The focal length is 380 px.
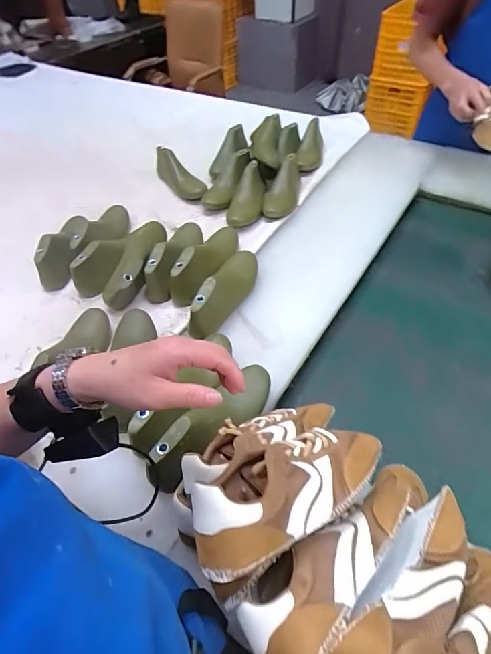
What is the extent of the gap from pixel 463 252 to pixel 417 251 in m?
0.114

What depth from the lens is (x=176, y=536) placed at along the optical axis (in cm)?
50.4

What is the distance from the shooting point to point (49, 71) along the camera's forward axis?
1615 mm

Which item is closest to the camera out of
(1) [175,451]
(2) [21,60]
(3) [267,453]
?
(3) [267,453]

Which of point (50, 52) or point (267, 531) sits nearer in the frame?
point (267, 531)

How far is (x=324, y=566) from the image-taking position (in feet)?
1.151

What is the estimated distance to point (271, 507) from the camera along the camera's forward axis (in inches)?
13.45

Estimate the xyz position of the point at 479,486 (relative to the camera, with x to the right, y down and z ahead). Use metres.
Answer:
(0.354, 0.241, 0.575)

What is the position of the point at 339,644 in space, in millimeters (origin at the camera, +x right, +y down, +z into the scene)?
(79, 267, 319)

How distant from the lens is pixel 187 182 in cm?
102.5

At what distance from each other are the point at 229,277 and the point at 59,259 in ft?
1.227

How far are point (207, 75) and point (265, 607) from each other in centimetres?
225.1

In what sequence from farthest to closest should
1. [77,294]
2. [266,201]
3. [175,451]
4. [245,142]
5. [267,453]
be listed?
1. [245,142]
2. [266,201]
3. [77,294]
4. [175,451]
5. [267,453]

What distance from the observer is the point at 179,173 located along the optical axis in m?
1.019

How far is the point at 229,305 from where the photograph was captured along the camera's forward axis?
0.749 meters

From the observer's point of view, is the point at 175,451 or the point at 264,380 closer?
the point at 175,451

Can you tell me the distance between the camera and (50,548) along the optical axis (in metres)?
0.214

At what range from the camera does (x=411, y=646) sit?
304 millimetres

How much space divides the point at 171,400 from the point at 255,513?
0.127 meters

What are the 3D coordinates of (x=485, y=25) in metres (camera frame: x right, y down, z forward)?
(0.644, -0.807, 1.018)

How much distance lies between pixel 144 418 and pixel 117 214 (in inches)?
24.35

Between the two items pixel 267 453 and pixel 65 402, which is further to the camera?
pixel 267 453

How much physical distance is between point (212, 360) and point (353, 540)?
0.232 meters
